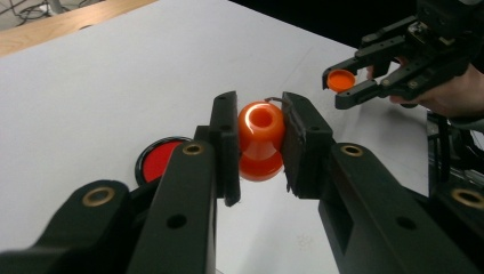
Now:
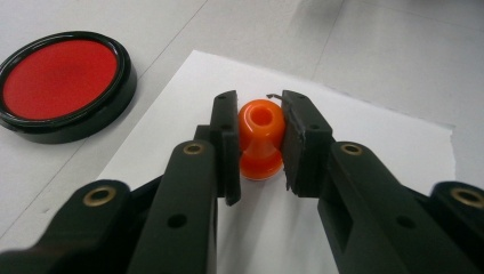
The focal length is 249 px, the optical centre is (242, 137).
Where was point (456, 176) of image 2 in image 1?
hidden
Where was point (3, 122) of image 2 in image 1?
hidden
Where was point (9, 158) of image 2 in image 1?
hidden
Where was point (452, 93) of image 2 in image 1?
hidden
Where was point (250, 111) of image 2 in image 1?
moved
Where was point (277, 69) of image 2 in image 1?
hidden
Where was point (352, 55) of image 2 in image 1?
hidden
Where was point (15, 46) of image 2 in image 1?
[137, 135]
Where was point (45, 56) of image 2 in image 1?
[165, 151]
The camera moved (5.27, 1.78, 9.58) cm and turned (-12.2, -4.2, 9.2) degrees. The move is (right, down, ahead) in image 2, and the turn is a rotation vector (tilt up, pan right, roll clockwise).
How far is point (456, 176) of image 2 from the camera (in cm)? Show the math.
Same point in image 1: hidden, so can't triangulate
Depth ≈ 11.4 cm
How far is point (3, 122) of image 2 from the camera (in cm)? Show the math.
Same point in image 1: hidden, so can't triangulate
Depth ≈ 11.3 cm
